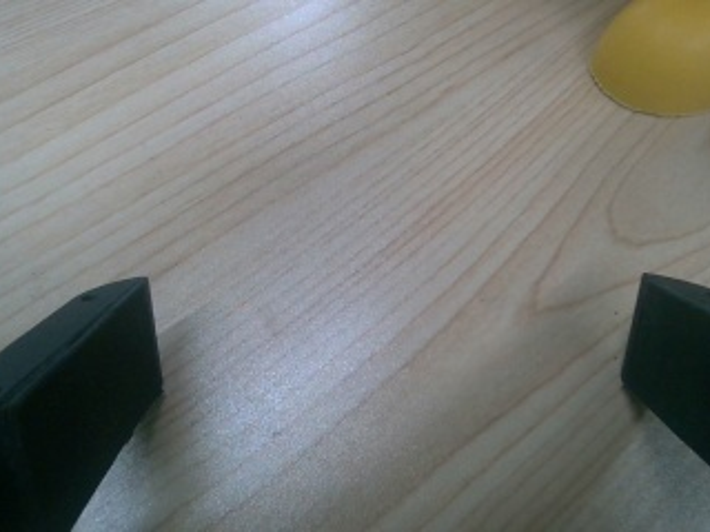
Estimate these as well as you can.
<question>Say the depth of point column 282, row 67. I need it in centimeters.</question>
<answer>about 14 cm</answer>
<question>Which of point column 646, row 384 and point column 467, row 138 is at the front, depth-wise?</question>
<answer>point column 646, row 384</answer>
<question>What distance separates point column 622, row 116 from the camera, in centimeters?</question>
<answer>about 13 cm</answer>
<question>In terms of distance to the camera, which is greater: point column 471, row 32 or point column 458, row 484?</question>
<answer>point column 471, row 32</answer>
